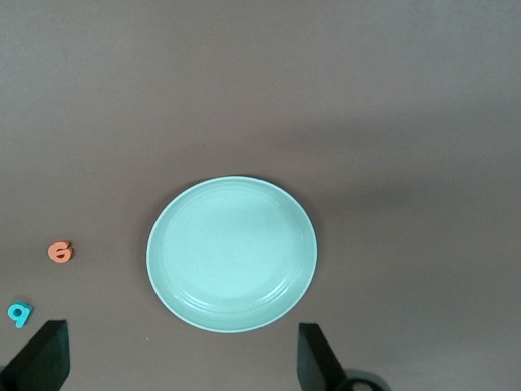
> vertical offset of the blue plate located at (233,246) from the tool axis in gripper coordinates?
44 millimeters down
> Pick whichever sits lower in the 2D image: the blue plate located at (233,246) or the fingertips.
the fingertips
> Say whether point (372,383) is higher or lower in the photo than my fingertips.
lower
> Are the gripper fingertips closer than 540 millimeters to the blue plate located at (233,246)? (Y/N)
Y
